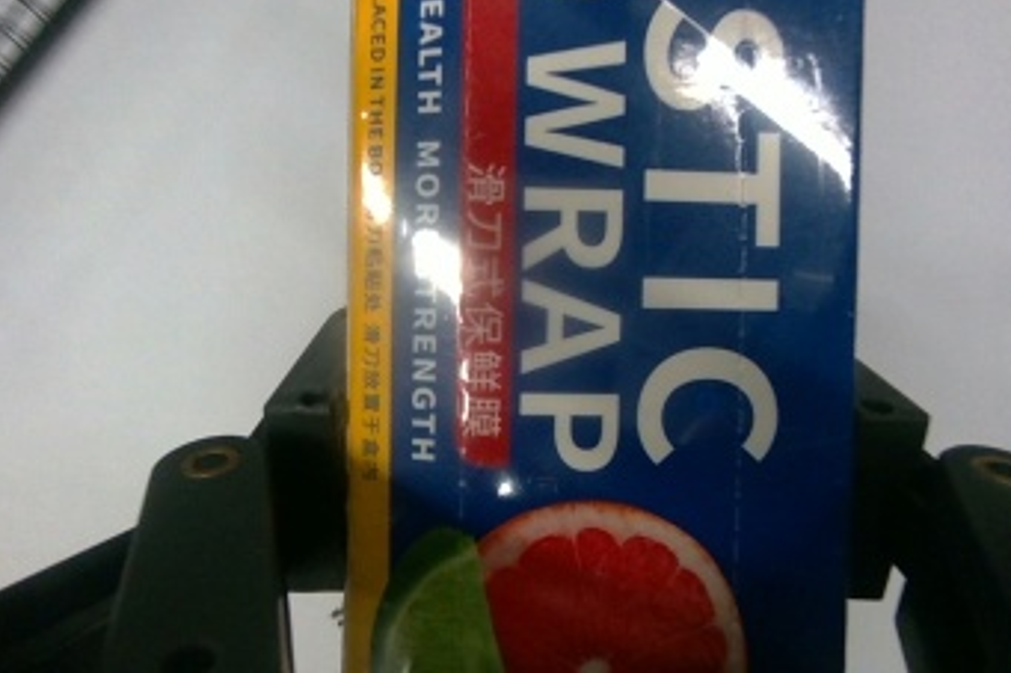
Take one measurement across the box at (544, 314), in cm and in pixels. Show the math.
Actual span: about 4.5 cm
Edges: (352, 312), (853, 318)
Span in pixels = sqrt((853 - 352)^2 + (318 - 312)^2) = 501 px
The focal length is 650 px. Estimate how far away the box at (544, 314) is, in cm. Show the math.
Distance from the camera = focal length * actual span / span in pixels = 650 * 4.5 / 501 = 5.8 cm
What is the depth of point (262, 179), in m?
0.240
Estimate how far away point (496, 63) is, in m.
0.057
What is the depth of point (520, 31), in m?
0.057
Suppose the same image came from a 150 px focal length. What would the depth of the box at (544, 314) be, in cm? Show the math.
Distance from the camera = focal length * actual span / span in pixels = 150 * 4.5 / 501 = 1.3 cm
